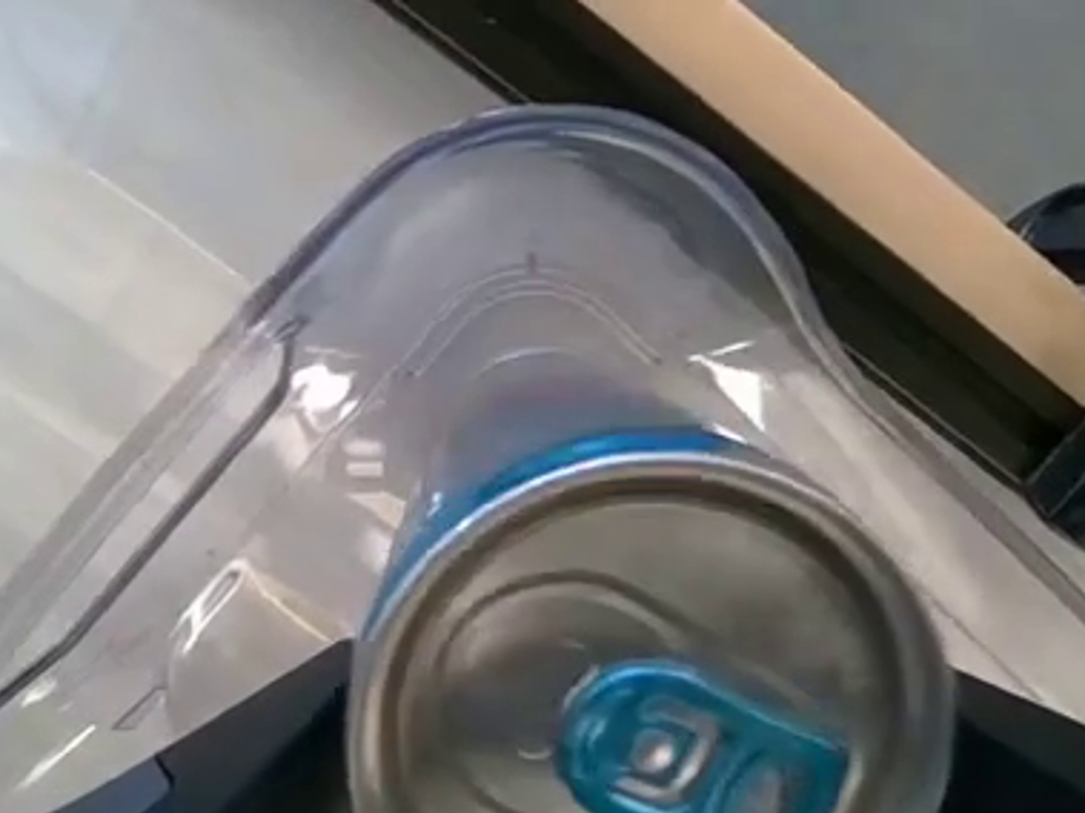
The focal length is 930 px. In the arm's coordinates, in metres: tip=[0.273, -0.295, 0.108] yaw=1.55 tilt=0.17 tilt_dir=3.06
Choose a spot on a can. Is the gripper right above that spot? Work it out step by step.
Can: pixel (648, 705)
Going straight down, the gripper lands at: (624, 675)
Offset right in the picture ~ -0.001 m
Offset up in the picture ~ 0.009 m, ignoring height (the point only appears below the landing spot because of the viewpoint)
Picture right, in the arm's axes = (cos(yaw), sin(yaw)) = (cos(1.55), sin(1.55)) = (0.021, 1.000)
Picture up, in the arm's axes = (-sin(yaw), cos(yaw)) = (-1.000, 0.021)
Move = offset right * picture right + offset up * picture up = -0.001 * (0.021, 1.000) + 0.009 * (-1.000, 0.021) = (-0.009, -0.001) m
Goal = tip + move = (0.273, -0.295) + (-0.009, -0.001) = (0.264, -0.296) m
Distance to move = sqrt((-0.009)**2 + (-0.001)**2) = 0.009 m
Lined up (within 0.02 m)? 0.009 < 0.02, so yes
